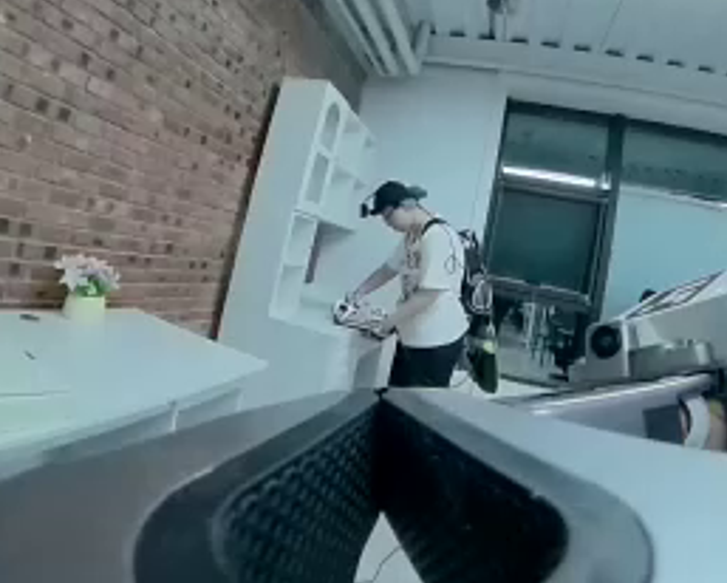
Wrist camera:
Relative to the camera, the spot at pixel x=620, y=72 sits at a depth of 2.6 m.
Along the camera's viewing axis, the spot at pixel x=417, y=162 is 3.0 m out.
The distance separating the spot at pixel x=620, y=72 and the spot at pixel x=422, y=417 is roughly 3.5 m.
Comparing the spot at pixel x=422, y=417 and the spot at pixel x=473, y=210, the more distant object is the spot at pixel x=473, y=210.
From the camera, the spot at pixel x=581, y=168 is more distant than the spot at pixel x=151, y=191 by 1.5 m.
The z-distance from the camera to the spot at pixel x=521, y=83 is 2.8 m.
